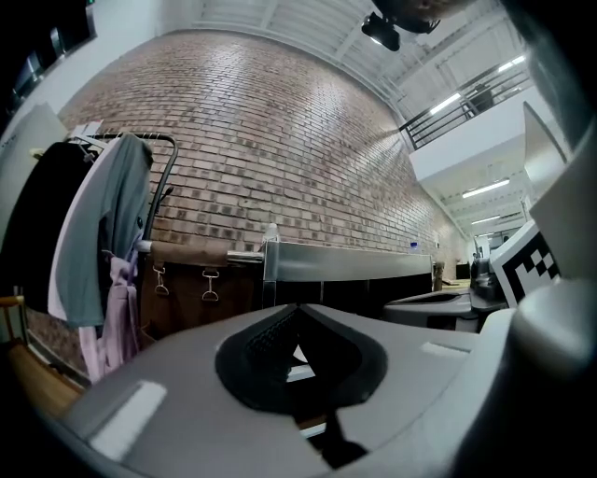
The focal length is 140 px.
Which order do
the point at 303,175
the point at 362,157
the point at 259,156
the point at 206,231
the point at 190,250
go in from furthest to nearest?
the point at 362,157 > the point at 303,175 > the point at 259,156 > the point at 206,231 > the point at 190,250

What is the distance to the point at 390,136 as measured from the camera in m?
1.933

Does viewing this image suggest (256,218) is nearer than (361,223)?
Yes

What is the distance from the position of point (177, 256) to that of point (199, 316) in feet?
0.409

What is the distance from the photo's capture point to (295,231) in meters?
0.819

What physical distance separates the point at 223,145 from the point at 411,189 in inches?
97.68

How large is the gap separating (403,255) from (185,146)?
120.9cm

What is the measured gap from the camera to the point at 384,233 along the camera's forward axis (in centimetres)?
120.2

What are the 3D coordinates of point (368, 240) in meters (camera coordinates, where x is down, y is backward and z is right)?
(0.032, -1.083, 0.576)

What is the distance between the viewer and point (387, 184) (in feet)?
4.683

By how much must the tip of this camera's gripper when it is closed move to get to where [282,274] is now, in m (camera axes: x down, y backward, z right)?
(0.020, -0.159, -0.040)

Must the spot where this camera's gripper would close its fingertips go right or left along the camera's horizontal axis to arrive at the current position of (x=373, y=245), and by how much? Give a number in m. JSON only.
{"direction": "right", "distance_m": 0.622}

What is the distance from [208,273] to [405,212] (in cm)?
200.4

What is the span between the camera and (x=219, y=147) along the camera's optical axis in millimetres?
704

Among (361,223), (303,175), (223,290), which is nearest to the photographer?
(223,290)

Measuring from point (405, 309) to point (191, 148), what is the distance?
107.1 cm

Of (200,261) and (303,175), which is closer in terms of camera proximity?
(200,261)

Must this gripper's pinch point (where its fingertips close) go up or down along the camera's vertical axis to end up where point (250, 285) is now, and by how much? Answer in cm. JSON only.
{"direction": "down", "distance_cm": 5.0}

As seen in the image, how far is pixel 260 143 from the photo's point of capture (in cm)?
82.6

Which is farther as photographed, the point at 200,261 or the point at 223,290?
the point at 223,290

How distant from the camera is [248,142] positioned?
0.789 metres

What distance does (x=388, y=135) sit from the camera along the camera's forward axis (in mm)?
1896

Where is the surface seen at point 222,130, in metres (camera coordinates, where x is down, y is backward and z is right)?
(-0.695, -0.725, -0.496)

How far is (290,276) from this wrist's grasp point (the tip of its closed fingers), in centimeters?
16.7

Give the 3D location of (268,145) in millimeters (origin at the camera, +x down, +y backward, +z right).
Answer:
(-619, -845, -205)

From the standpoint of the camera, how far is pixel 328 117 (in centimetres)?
123.0

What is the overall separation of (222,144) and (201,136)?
0.155m
